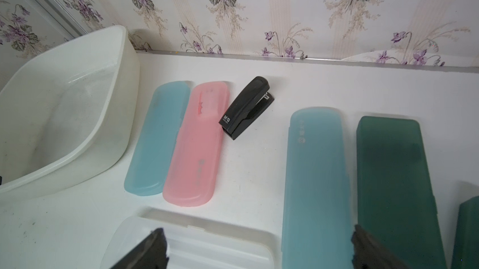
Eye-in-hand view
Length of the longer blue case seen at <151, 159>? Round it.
22 cm
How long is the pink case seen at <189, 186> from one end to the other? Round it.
22 cm
